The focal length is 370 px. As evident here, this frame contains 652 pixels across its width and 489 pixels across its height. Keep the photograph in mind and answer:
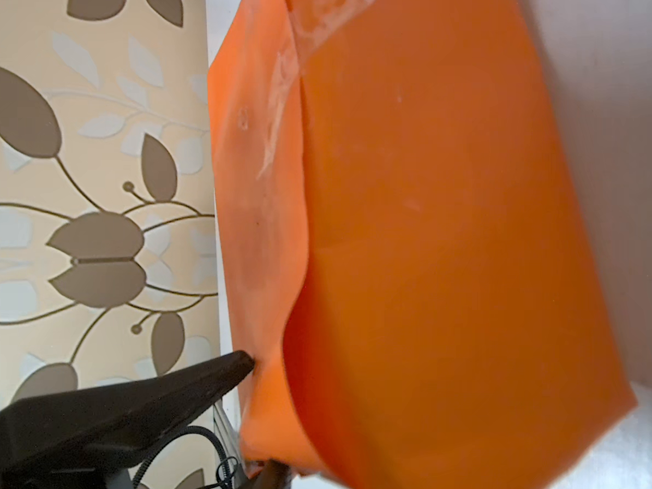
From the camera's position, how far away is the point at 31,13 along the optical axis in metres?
0.584

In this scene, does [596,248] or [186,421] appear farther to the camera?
[186,421]

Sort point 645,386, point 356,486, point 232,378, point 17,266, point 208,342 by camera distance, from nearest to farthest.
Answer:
point 356,486 → point 645,386 → point 232,378 → point 17,266 → point 208,342

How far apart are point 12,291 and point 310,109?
69.6 centimetres

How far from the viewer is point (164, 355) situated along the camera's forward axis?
0.670 meters

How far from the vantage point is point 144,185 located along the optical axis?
2.149 ft

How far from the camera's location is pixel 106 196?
629 mm

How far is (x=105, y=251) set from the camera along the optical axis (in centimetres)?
62.7

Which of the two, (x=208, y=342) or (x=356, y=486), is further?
(x=208, y=342)

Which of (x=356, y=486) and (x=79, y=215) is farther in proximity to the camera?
(x=79, y=215)

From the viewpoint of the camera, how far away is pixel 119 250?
0.637 meters

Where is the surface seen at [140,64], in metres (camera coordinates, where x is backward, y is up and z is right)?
(-0.652, 0.292, -0.322)

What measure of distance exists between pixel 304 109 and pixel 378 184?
0.072ft

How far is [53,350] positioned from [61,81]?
407mm

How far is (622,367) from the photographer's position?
9.7cm

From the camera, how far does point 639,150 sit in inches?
3.71

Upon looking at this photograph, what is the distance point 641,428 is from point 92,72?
77.0cm

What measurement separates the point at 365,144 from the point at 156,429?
13.5 centimetres

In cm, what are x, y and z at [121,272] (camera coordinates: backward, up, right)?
(-63.8, -4.6, -35.5)

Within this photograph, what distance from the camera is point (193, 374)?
0.140m

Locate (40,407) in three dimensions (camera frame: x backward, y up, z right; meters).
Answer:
(-0.120, -0.051, -0.095)

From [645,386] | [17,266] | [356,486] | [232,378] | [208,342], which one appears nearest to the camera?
[356,486]

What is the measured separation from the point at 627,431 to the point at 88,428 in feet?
0.535
